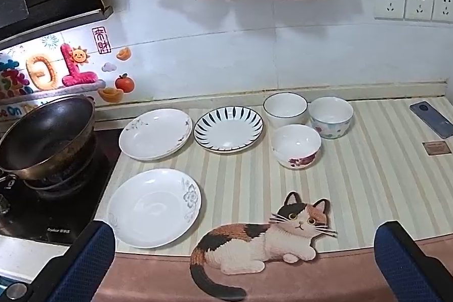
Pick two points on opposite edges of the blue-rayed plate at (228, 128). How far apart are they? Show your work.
Actual size ≈ 18.5 cm
Edges: (194, 135), (263, 124)
Apparent size = sqrt((263 - 194)^2 + (135 - 124)^2) = 70 px
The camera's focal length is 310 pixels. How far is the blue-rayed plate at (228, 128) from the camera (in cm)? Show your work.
Depth = focal length * actual size / apparent size = 310 * 18.5 / 70 = 81.9 cm
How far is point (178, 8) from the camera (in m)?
0.726
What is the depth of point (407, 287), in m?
0.083
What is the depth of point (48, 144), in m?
0.743
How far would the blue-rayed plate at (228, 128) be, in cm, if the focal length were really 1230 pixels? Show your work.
Depth = focal length * actual size / apparent size = 1230 * 18.5 / 70 = 325.1 cm
